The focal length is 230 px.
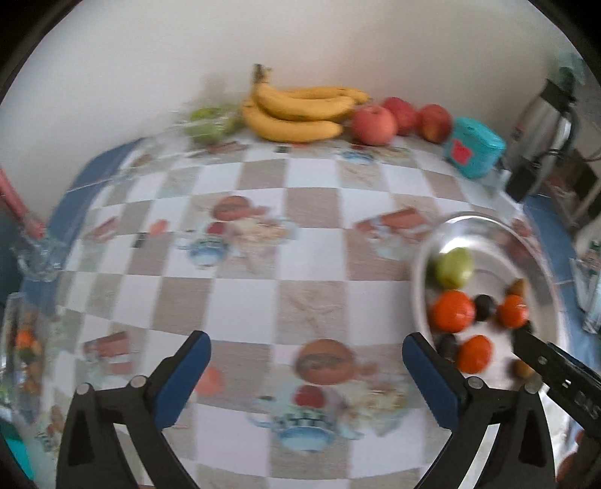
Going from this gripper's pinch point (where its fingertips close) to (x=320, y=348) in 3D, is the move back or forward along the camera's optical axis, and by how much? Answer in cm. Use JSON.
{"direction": "forward", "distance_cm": 6.1}

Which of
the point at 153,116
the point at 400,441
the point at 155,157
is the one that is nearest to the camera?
the point at 400,441

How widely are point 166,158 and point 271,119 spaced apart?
0.686 ft

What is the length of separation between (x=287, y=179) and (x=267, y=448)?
301 millimetres

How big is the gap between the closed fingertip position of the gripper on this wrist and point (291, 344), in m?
0.073

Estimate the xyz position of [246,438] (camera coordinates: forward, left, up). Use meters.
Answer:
(0.150, 0.049, -0.146)

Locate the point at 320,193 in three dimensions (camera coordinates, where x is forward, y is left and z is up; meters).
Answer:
(0.276, -0.019, 0.088)

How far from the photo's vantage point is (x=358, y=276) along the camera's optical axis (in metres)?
0.224

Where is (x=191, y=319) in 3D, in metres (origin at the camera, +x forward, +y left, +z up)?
(0.204, 0.111, -0.054)

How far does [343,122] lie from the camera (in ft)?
1.187

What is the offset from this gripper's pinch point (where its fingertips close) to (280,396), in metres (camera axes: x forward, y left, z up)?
(0.039, 0.020, -0.075)

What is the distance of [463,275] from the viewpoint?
0.187m

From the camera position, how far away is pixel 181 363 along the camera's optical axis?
76mm

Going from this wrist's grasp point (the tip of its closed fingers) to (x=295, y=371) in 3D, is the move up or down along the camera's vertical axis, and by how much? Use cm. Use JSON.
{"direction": "down", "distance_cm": 5.6}

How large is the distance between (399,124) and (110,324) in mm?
533

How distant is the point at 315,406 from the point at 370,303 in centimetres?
10.6

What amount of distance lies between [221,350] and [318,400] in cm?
9.6

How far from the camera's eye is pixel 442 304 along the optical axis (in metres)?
0.180

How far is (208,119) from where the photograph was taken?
1.003 feet

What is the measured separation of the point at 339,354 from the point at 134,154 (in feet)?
1.848

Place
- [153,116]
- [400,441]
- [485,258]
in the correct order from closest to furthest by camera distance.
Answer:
[400,441]
[485,258]
[153,116]

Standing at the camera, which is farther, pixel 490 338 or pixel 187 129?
pixel 187 129

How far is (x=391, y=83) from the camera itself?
1.110ft

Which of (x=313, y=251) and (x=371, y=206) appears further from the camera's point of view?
(x=371, y=206)

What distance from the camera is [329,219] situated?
0.257 m

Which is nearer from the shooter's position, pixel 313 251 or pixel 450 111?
pixel 313 251

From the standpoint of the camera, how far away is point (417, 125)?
13.36 inches
